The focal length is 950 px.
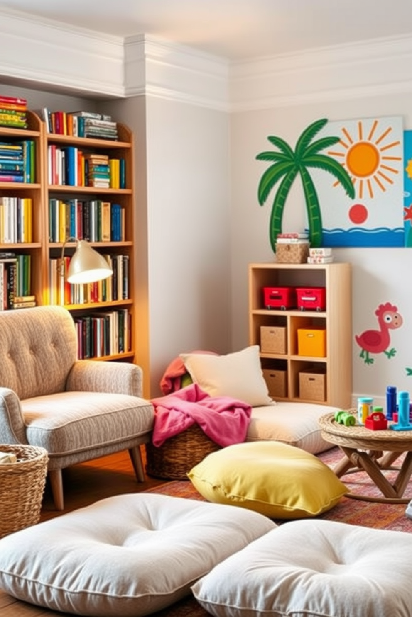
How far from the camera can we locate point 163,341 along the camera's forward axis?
6.17 m

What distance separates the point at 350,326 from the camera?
631 centimetres

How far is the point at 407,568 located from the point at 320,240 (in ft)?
12.3

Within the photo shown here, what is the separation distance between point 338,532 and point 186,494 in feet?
4.89

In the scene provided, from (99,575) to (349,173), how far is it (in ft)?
12.9

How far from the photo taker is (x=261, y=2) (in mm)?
5055

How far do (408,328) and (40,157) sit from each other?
254 centimetres

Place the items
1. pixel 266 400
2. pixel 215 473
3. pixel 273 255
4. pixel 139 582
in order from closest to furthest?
pixel 139 582, pixel 215 473, pixel 266 400, pixel 273 255

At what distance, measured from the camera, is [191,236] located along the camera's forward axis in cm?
641

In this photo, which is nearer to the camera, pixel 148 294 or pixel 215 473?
pixel 215 473

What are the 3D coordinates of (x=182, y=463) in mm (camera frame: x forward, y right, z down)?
(4891, -123, 800)

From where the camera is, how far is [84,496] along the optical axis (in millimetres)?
4590

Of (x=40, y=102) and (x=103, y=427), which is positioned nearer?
(x=103, y=427)

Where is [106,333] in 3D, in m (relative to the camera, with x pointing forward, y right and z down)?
(5.91, -0.62, 0.16)

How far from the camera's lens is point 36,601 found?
3154mm

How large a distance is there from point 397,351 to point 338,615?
11.9ft

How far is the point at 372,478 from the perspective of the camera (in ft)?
14.4

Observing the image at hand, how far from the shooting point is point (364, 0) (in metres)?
5.01

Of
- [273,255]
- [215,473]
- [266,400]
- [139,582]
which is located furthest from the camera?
[273,255]

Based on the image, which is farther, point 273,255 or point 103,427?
point 273,255

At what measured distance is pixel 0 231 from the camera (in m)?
5.23

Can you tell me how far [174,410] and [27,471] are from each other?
121 centimetres

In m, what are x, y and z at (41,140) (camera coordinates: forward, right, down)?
(5.42, -0.94, -0.96)
